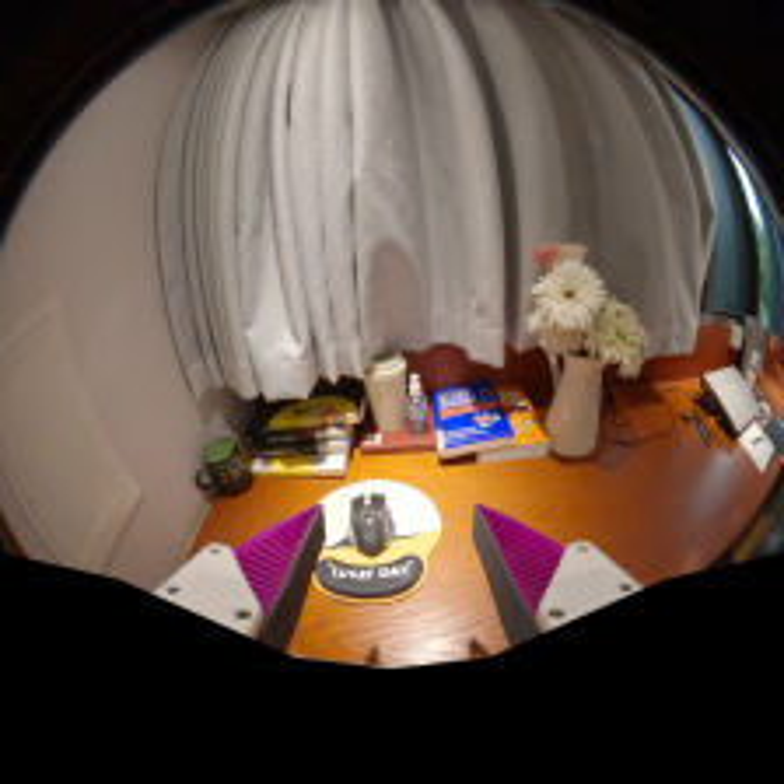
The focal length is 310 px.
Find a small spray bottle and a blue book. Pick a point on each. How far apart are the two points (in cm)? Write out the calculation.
Small spray bottle: at (418, 404), depth ≈ 59.1 cm
Blue book: at (470, 418), depth ≈ 61.0 cm
Difference in the image plane ≈ 11.4 cm
Depth difference = 61.0 − 59.1 = 1.9 cm
Straight-line distance = √(difference in the image plane² + depth difference²) = √(11.4² + 1.9²) = 11.6 cm
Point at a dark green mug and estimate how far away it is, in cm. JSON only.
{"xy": [225, 470], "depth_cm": 52.1}
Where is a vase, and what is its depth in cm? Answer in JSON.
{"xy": [572, 414], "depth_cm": 50.5}
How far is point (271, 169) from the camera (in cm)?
35.0
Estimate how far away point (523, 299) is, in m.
0.515
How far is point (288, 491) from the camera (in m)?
0.565
